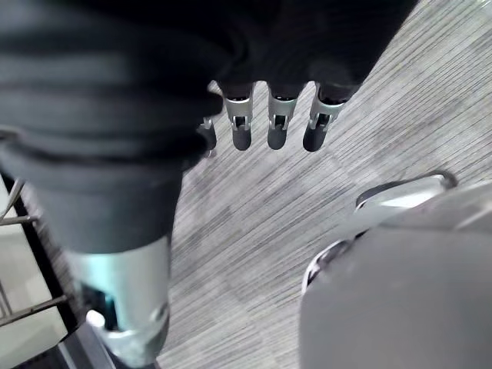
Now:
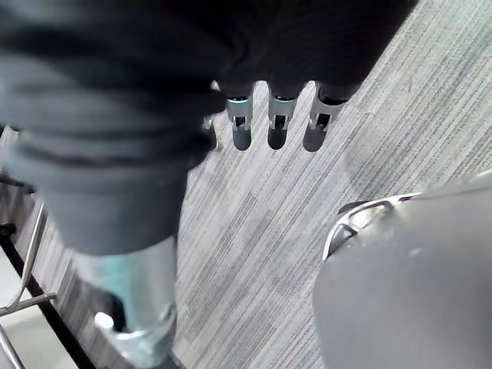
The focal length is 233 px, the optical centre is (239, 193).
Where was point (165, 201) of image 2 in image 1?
on the gripper
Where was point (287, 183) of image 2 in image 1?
[265, 210]
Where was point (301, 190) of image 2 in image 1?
[275, 222]
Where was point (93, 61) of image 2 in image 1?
on the gripper
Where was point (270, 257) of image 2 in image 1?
[229, 266]
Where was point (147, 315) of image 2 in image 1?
on the gripper
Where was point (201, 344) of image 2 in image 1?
hidden
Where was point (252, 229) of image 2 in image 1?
[222, 237]
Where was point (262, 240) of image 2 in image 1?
[227, 250]
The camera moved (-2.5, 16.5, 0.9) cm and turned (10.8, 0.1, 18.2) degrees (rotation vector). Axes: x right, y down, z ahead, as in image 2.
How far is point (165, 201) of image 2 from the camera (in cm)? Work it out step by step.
Match in image 1: it moves with the camera, so can't triangulate
Estimated depth: about 6.5 cm
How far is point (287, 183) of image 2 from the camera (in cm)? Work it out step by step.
Match in image 1: (265, 210)
Lens distortion: small
Without the rotation = (265, 210) rotated by (-10.8, -0.1, -18.2) degrees = (277, 245)
Parallax in y = 245 - 183 = 62 px
Pixels from centre = 245 - 193 = 52 px
Depth = (focal length * move down - pixels from centre * move ahead) / parallax = (233 * 16.5 - 52 * 0.9) / 62 = (3844.5 - 46.8) / 62 = 3797.7 / 62 = 61.3 cm
